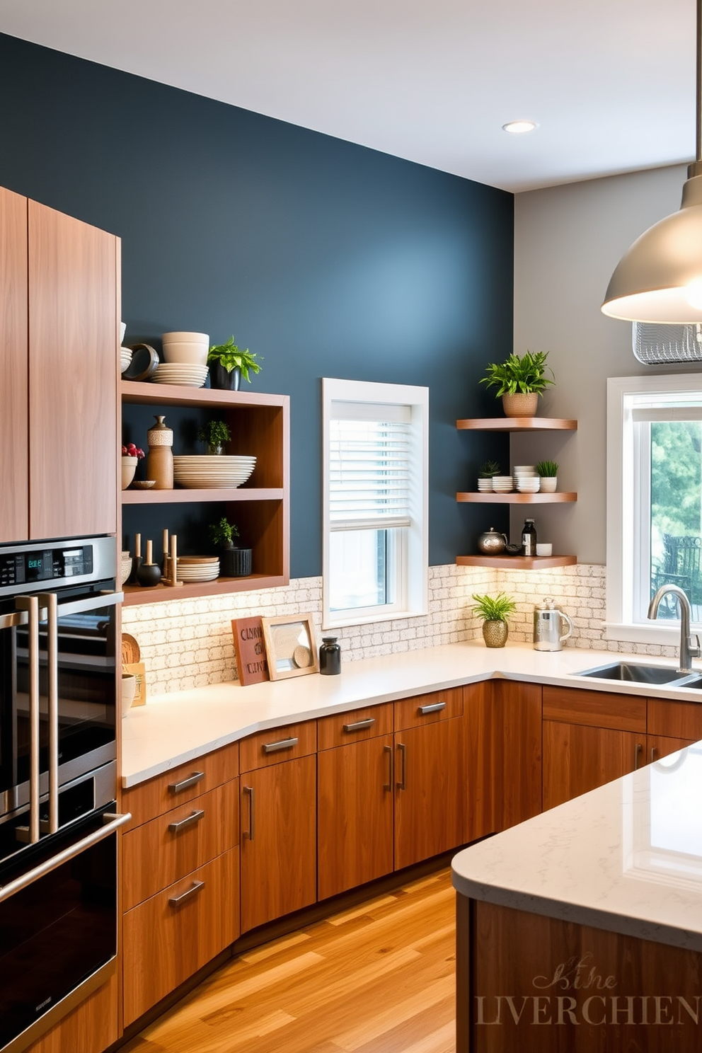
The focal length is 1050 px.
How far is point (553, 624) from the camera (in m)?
5.039
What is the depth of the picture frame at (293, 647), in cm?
432.0
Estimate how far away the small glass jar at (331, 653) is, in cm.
434.0
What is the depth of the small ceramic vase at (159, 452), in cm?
366.2
